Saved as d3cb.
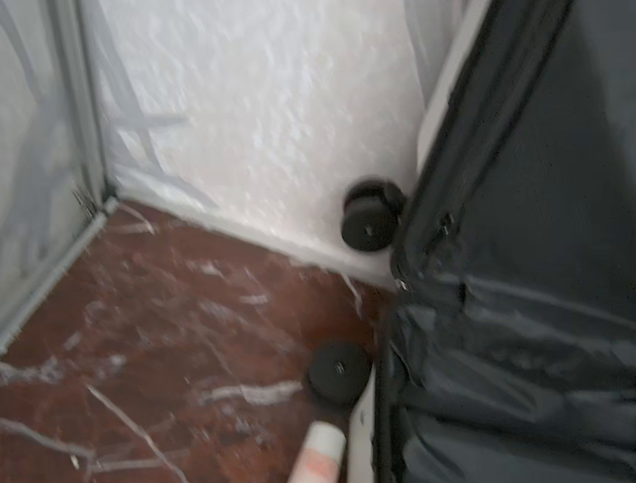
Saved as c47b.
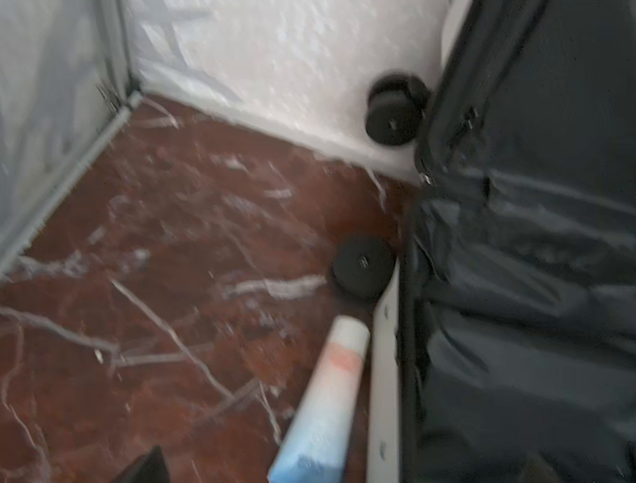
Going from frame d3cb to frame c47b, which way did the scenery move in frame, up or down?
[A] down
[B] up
B
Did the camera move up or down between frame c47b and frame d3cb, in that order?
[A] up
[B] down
A
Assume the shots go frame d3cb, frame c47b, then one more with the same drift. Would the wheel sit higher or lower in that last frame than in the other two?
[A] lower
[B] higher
B
